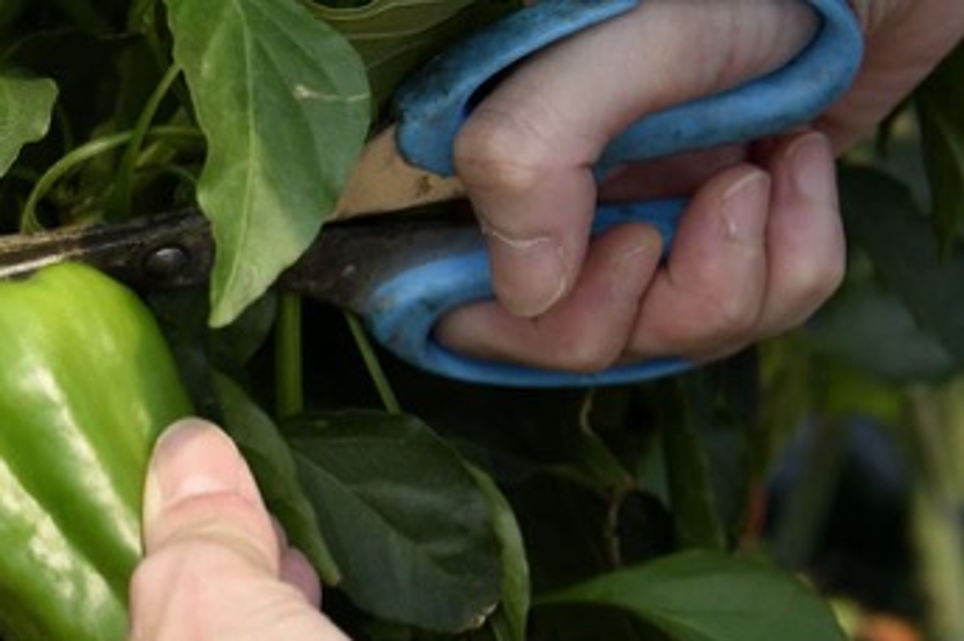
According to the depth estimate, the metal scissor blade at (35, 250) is 82 centimeters from the camera.
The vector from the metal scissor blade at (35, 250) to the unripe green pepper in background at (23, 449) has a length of 4 centimeters.
